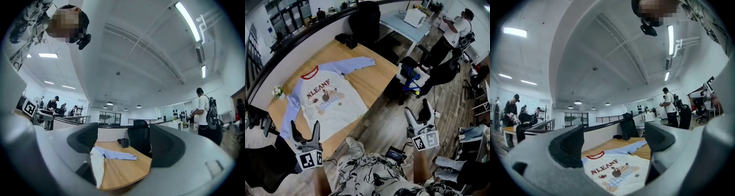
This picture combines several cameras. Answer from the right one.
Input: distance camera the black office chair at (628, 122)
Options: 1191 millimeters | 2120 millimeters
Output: 1191 millimeters
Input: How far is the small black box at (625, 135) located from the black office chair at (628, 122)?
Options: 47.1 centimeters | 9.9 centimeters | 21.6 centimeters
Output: 47.1 centimeters
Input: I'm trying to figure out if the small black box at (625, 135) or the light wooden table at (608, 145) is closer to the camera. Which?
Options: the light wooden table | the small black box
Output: the light wooden table
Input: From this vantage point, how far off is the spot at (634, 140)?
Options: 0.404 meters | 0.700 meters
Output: 0.700 meters
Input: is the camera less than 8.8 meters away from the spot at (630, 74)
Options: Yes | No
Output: Yes
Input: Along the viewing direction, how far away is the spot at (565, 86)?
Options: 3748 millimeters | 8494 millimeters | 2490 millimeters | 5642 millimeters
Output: 3748 millimeters
